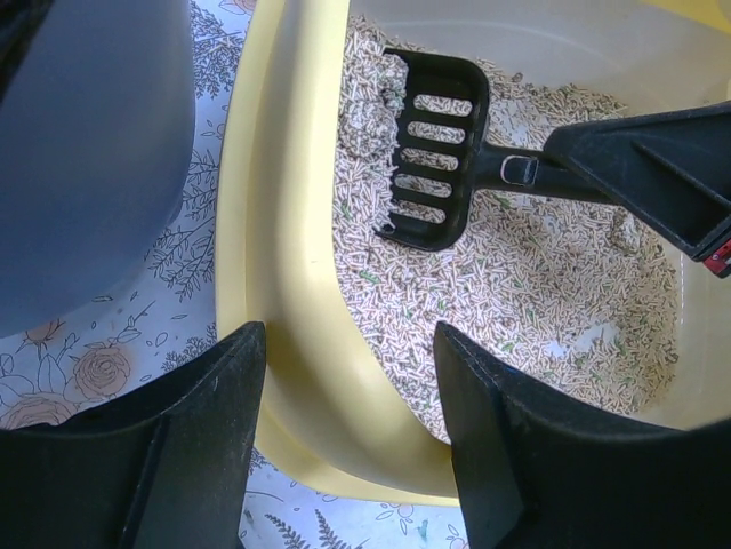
Of the two, point (705, 363) and the scoop @ (434, 149), the farther is point (705, 363).
Point (115, 311) appears at a camera distance of 9.5 inches.
The distance between the lens and point (636, 112) is 13.2 inches.
